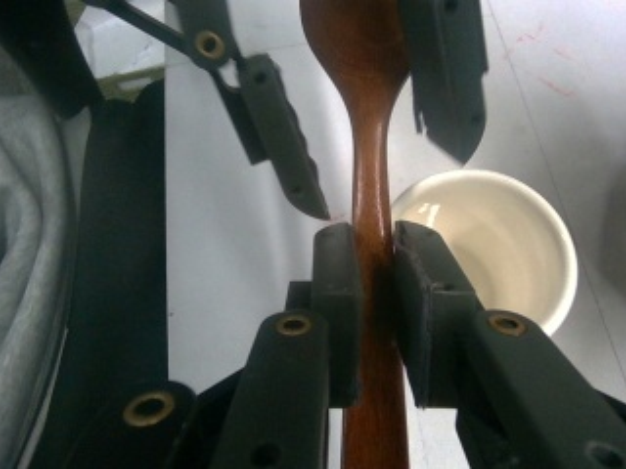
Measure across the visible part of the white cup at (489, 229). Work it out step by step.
Real size: about 5.9 cm
Edges: (434, 176), (570, 306)
Apparent size = sqrt((570 - 434)^2 + (306 - 176)^2) = 188 px
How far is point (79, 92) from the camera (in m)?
0.405
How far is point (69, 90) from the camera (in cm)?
39.8
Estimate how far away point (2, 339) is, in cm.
24.8
